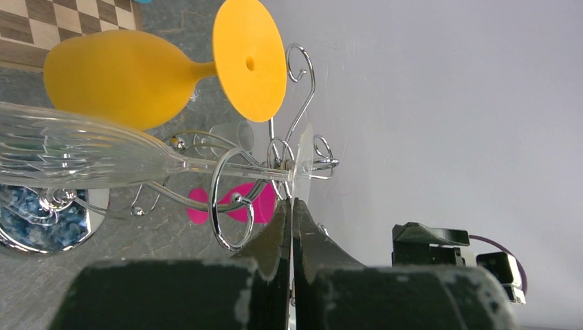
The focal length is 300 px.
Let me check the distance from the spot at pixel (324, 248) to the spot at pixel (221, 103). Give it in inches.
28.3 inches.

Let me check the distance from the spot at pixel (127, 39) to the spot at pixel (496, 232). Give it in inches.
34.6 inches.

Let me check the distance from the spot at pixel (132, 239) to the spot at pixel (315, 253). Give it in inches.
19.1 inches.

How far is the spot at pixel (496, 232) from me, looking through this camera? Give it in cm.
75.9 centimeters.

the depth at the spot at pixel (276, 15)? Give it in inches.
32.5 inches.

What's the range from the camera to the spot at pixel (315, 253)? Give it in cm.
8.0 centimeters.

